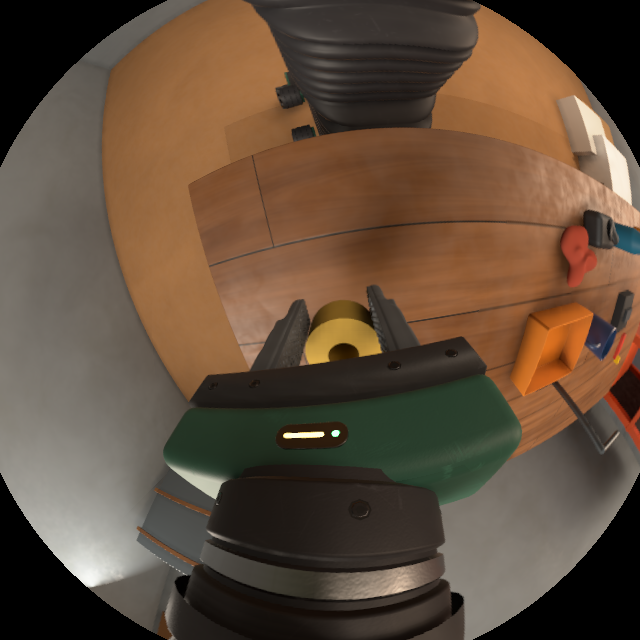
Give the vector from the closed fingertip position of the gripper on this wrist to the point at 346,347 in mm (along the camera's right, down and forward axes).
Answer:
(9, 38, 6)

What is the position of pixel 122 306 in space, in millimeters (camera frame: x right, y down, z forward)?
(-1376, -94, 1036)

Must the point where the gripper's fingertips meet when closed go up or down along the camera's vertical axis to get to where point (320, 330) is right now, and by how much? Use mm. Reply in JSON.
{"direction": "down", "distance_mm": 21}

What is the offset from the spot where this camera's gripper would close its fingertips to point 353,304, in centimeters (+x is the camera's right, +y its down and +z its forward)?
(1.3, 0.0, -0.9)

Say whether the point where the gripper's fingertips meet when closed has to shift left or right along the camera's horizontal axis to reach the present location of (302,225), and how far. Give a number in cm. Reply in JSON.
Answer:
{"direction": "left", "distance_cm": 3.4}

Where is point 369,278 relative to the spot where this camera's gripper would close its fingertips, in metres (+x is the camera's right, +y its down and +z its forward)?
(0.041, -0.034, 0.050)

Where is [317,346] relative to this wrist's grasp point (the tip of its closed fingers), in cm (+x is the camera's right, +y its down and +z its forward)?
(-1.7, 3.3, -2.4)

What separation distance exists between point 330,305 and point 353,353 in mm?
45

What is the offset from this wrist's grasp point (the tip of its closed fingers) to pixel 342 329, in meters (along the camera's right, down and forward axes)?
(0.001, 0.020, -0.033)

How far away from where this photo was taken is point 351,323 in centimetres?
15.1

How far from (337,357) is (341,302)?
0.151ft

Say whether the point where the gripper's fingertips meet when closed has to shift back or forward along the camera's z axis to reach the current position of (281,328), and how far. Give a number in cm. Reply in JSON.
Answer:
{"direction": "back", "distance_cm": 4.6}

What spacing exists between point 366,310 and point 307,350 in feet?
0.197

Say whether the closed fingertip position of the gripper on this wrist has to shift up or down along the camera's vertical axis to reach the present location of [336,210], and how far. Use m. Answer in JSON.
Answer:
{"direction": "up", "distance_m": 0.102}

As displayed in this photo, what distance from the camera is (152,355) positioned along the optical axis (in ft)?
4.167

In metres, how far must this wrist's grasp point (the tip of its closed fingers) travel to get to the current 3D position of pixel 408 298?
0.108

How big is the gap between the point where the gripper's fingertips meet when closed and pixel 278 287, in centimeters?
9.5

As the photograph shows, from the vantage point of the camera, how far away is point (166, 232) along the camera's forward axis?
2.979 ft

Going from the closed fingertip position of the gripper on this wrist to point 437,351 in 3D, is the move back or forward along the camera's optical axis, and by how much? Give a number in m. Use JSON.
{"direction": "back", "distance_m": 0.119}

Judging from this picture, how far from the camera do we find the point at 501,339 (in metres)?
0.253
